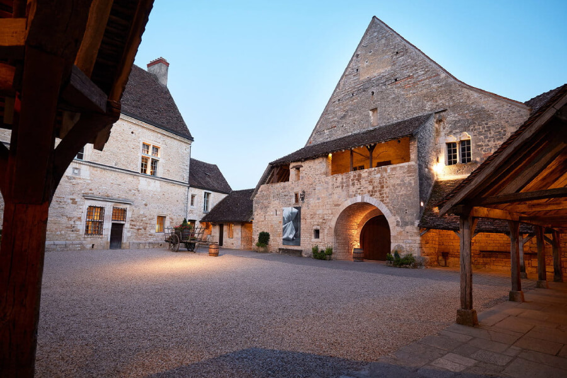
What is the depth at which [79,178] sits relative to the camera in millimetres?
15312

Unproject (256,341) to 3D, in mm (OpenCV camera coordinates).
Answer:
(-331, 1837, 3623)

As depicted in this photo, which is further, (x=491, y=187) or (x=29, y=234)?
(x=491, y=187)

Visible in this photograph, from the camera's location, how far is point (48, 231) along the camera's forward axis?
1420 cm

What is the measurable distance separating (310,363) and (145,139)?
18.4 meters

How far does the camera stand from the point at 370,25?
18.3 m

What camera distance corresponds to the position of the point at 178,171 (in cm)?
2075

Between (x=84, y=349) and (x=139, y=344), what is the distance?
53 centimetres

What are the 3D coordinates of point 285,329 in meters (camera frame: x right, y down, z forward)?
(0.02, 1.91, 4.08)

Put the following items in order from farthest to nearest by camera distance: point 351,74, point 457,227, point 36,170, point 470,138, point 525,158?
1. point 351,74
2. point 470,138
3. point 457,227
4. point 525,158
5. point 36,170

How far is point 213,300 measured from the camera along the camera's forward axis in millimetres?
5582

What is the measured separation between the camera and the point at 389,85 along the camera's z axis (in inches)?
648

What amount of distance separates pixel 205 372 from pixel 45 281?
6.21 m

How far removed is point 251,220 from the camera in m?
19.7

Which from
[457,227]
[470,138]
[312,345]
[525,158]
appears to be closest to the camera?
[312,345]

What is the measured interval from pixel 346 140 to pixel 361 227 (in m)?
4.88

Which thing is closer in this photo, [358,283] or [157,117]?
[358,283]

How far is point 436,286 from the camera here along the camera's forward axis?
7.84 metres

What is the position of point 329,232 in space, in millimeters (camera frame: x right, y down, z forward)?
(2340, 2181, 15164)

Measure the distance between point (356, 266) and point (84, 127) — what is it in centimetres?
1178

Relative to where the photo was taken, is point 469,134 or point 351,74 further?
point 351,74

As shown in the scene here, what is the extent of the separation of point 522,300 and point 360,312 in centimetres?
364

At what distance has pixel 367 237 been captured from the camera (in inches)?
653
